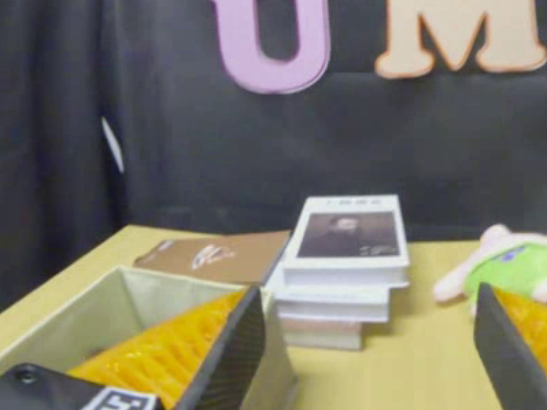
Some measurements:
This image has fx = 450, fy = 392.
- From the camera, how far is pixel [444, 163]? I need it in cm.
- 90.3 centimetres
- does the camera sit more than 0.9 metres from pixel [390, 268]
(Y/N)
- N
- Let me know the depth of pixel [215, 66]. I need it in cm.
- 99.7 centimetres
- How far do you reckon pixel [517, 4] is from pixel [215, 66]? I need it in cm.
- 69.1 centimetres
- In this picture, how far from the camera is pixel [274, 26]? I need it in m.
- 0.912 metres
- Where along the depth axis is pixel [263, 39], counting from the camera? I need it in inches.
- 36.7 inches
